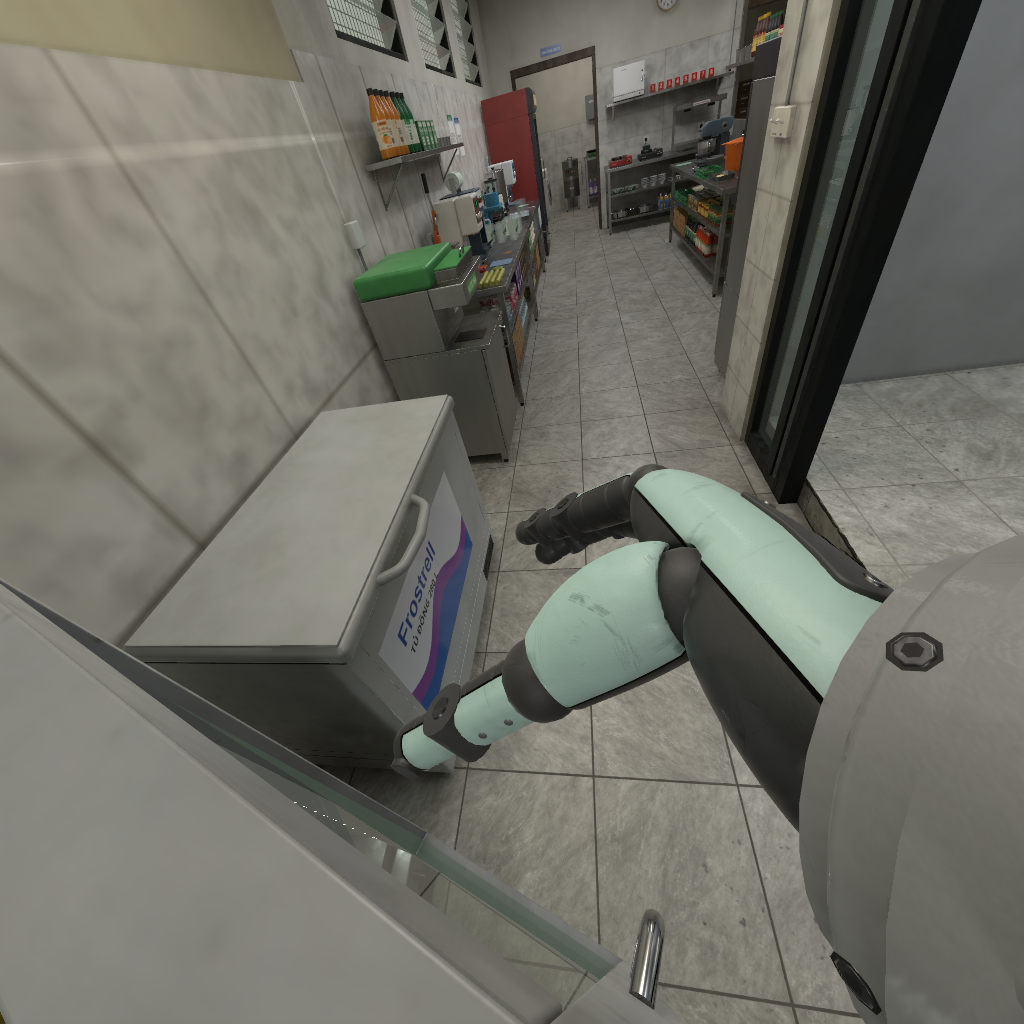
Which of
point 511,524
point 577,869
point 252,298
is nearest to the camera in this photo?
point 577,869

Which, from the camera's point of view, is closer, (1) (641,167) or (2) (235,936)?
(2) (235,936)

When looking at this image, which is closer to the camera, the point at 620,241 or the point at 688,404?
the point at 688,404

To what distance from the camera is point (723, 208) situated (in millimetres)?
3481

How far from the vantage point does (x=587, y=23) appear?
5.632 meters

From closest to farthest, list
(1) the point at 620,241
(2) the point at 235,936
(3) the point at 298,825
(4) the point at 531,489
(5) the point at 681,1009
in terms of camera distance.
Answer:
(2) the point at 235,936 < (3) the point at 298,825 < (5) the point at 681,1009 < (4) the point at 531,489 < (1) the point at 620,241

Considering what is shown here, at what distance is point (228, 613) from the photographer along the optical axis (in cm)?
93.1

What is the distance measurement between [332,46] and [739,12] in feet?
22.137

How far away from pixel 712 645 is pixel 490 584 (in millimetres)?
1911

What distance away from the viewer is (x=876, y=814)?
3.4 cm

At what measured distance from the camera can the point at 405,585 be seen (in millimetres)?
1118

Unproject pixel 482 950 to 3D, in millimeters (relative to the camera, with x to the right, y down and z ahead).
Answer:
(-7, 111, 103)

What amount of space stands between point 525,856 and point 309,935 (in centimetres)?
143.6

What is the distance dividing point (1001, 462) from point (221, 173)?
3.145 metres

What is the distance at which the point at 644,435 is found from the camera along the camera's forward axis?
2557mm

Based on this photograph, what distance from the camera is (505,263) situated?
2958mm

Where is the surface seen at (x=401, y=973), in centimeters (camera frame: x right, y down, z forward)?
(-2.1, 8.8, 7.8)

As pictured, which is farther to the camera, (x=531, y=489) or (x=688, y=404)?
(x=688, y=404)

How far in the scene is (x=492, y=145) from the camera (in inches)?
216.29

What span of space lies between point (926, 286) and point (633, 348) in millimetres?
1830

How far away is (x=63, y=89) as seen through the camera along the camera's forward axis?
936 millimetres

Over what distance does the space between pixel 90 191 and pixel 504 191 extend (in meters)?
4.952

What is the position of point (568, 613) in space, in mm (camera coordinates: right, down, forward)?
(11, 20, 81)
